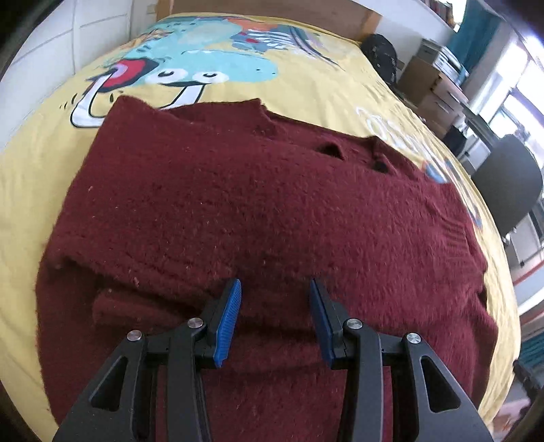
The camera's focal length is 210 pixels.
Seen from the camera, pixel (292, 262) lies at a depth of 4.9 inches.
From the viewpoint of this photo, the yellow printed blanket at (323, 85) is 15.7 inches away.
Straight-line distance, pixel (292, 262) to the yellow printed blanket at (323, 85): 18.3 inches.
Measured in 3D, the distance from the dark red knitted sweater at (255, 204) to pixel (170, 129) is 4.5 inches.
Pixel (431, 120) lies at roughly 47.2 inches from the camera.
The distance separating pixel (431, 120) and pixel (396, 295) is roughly 75.3 inches.
